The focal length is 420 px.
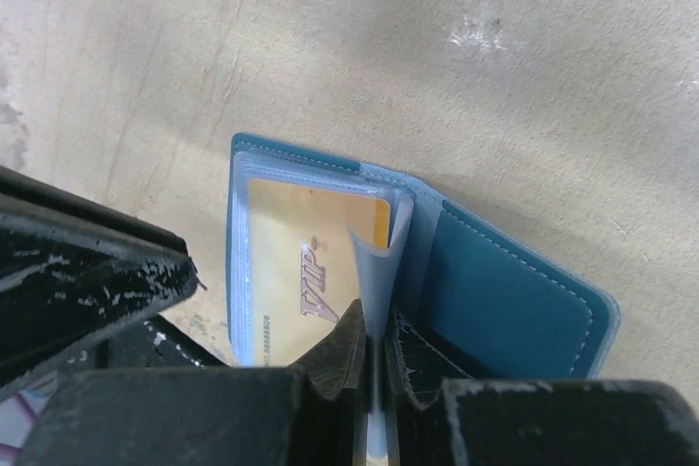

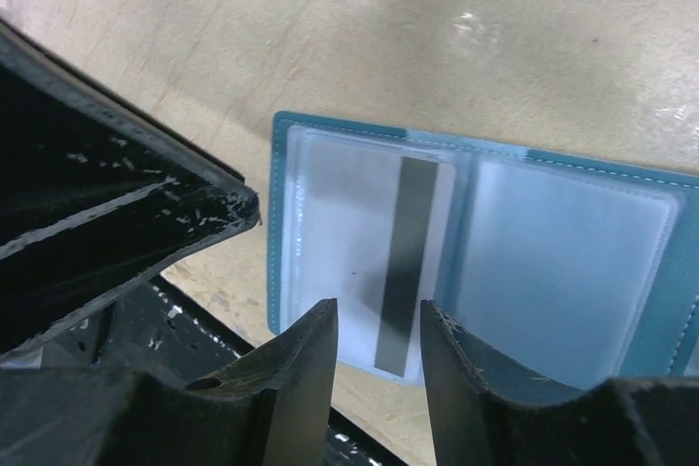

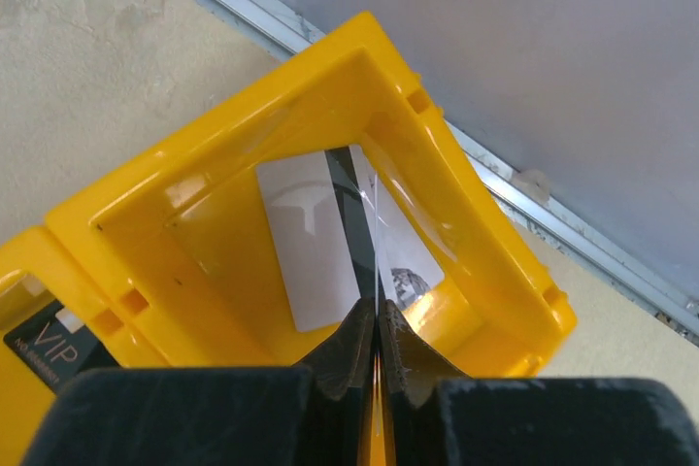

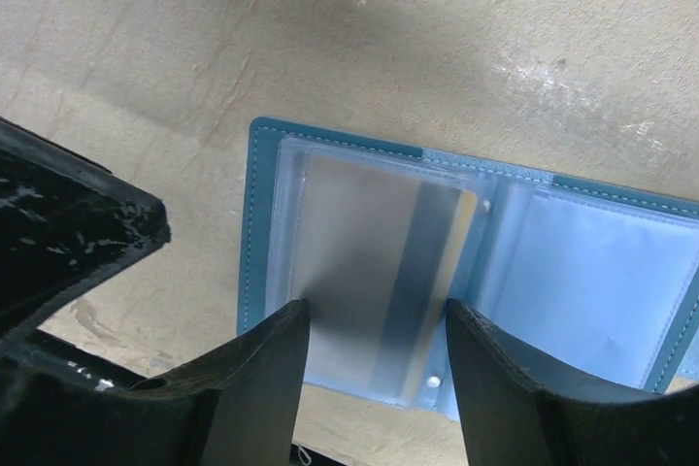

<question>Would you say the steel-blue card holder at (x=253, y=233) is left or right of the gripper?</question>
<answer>left</answer>
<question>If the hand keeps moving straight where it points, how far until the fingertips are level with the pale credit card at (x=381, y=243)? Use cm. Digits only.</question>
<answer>1.6</answer>
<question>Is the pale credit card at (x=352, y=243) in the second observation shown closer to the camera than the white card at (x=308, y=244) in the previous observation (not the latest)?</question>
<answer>Yes.</answer>
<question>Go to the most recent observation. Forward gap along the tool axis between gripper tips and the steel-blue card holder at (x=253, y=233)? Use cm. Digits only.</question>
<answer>2.4</answer>
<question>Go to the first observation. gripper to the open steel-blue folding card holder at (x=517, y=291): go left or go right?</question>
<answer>right</answer>
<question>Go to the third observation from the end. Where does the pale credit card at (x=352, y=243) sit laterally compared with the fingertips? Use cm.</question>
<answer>left 1.0</answer>
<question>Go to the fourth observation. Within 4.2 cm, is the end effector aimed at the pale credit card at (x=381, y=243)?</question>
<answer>Yes.</answer>
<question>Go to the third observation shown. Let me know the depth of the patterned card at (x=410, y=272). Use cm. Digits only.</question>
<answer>23.0</answer>
